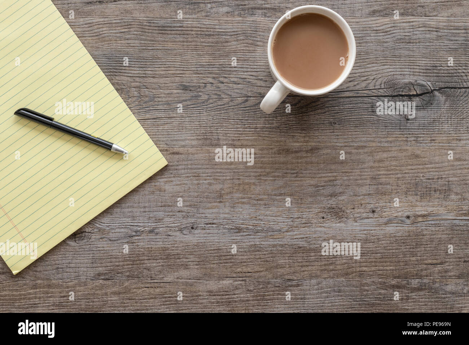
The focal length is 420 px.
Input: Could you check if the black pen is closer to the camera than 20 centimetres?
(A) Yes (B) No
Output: (B) No
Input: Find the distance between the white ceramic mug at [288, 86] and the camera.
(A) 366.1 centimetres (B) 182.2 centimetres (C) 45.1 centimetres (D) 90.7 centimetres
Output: (C) 45.1 centimetres
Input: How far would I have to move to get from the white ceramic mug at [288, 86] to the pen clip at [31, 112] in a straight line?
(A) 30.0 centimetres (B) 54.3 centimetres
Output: (A) 30.0 centimetres
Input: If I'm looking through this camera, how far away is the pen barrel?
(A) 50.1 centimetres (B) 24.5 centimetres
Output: (A) 50.1 centimetres
